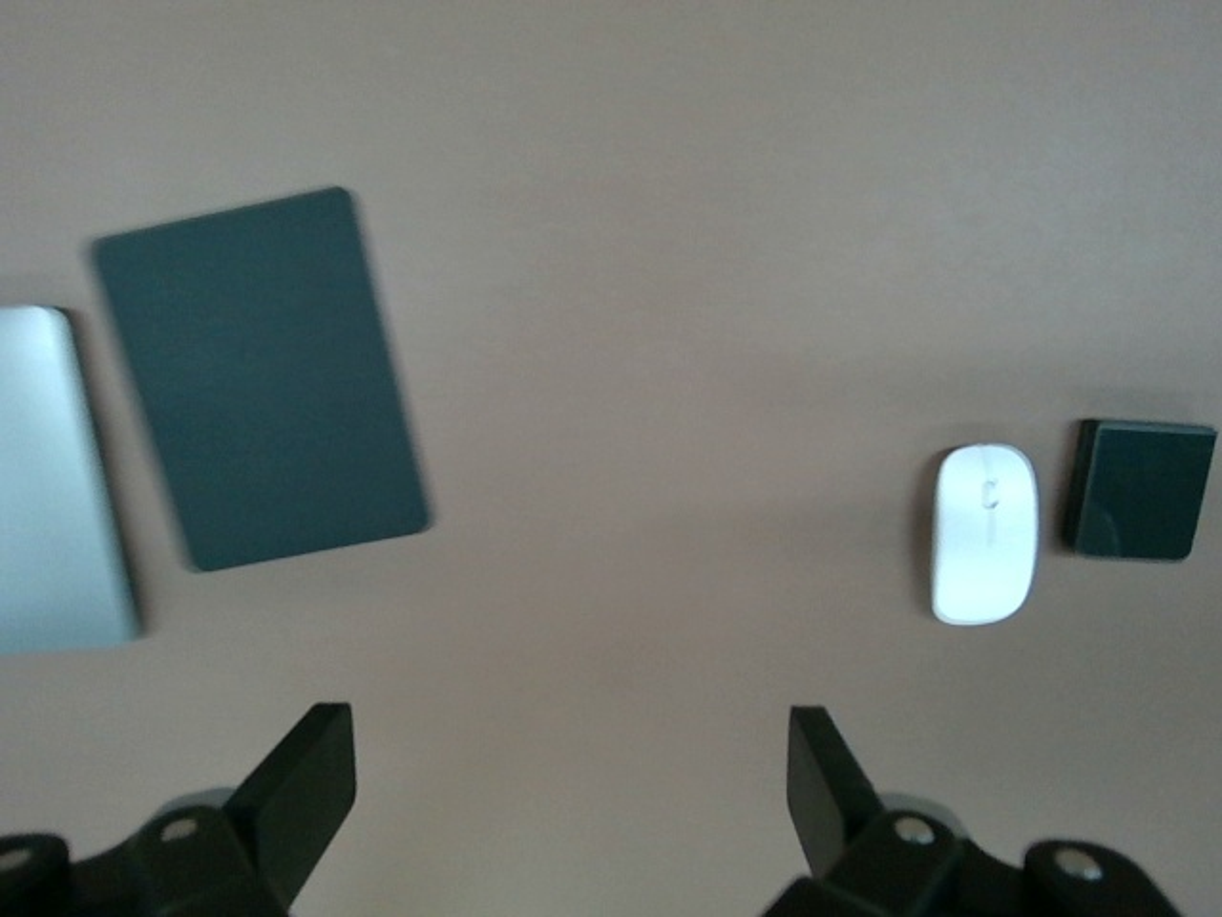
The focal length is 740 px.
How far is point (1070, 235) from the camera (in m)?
0.42
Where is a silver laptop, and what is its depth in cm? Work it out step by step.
Position in the image: (58, 488)
Edges: (73, 321), (73, 648)
Span in the image = 648 - 321 = 327 px
Actual span ~ 20.5 cm
Distance = focal length * actual span / span in the image = 740 * 20.5 / 327 = 46.4 cm
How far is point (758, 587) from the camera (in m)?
0.47
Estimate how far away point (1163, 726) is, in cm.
48.2
